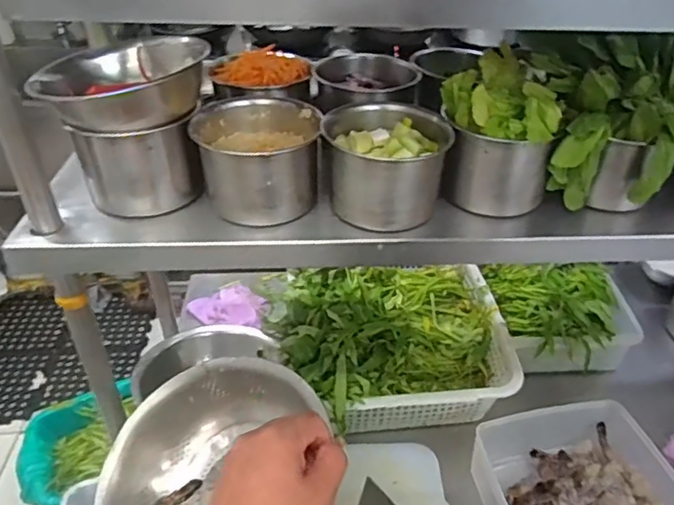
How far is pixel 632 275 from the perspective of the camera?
116.3cm

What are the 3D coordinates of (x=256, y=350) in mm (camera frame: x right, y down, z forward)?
(-131, 161, 955)

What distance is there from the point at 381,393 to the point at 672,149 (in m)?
0.511

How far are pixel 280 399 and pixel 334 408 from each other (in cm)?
12.2

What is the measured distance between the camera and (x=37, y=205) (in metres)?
0.532

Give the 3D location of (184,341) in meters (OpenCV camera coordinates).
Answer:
(-0.226, 0.133, 0.876)

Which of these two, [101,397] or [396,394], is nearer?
[101,397]

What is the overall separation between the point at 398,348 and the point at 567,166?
441mm

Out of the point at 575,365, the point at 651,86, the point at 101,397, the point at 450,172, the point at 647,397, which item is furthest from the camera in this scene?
the point at 647,397

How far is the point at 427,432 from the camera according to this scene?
890 mm

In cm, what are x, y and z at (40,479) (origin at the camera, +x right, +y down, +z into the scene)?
(-65.4, 50.2, 132.5)

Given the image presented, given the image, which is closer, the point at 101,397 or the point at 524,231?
the point at 524,231

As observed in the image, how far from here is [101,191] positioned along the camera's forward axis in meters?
0.562

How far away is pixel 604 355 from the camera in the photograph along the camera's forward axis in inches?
36.18

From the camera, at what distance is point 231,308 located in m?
1.084

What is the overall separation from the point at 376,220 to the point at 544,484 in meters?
0.514

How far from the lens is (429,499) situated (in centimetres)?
78.4

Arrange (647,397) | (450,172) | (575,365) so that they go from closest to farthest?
(450,172) → (575,365) → (647,397)

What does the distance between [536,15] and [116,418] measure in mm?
1167

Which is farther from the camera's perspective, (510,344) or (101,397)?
(510,344)

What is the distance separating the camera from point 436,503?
778 millimetres

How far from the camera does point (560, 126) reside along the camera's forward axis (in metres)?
0.506

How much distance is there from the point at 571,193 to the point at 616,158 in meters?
0.060
